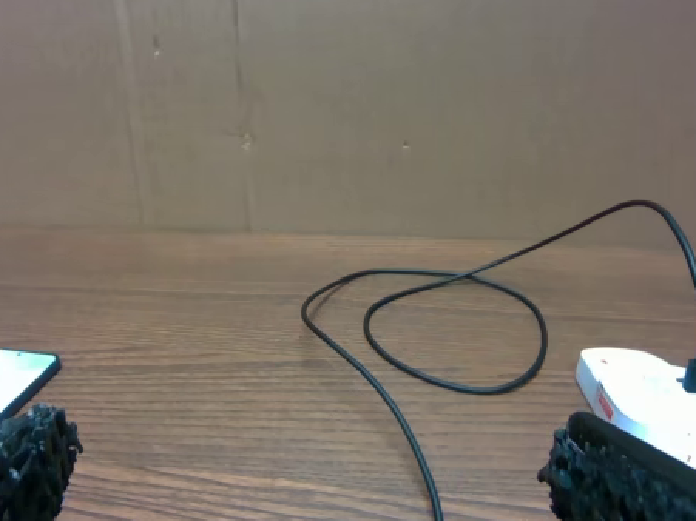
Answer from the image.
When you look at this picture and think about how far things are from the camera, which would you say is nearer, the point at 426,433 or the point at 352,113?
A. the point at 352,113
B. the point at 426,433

B.

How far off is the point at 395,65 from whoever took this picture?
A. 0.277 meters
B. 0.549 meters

B.

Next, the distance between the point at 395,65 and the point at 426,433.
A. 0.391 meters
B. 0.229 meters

A.

